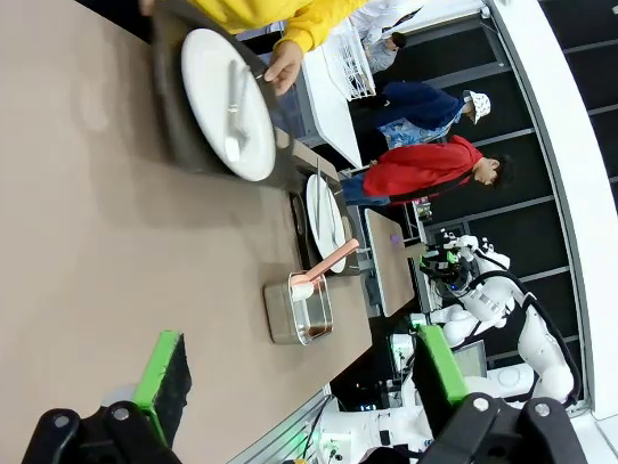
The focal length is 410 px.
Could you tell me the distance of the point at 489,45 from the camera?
170.95 inches

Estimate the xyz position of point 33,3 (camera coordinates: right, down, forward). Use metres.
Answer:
(-0.301, -0.251, 0.334)

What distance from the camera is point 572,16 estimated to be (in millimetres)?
3882

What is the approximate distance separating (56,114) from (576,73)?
5.149 metres

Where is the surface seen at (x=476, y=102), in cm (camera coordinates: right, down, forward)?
(120.5, -92.5, 271.5)

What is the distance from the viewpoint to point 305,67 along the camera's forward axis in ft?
4.464

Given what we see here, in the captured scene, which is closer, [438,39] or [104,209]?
[104,209]

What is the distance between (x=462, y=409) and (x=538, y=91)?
4.861 m

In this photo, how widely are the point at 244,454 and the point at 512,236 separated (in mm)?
4187

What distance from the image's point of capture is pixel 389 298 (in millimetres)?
2203

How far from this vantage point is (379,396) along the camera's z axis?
2.098 m

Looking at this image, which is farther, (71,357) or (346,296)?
(346,296)

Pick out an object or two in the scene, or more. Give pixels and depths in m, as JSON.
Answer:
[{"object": "tan counter", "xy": [35, 230], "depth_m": 0.317}]

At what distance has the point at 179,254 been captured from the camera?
510mm

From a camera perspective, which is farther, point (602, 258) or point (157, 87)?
point (602, 258)

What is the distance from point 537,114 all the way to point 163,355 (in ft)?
15.893

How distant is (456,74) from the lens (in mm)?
4448

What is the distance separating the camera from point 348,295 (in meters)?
1.138
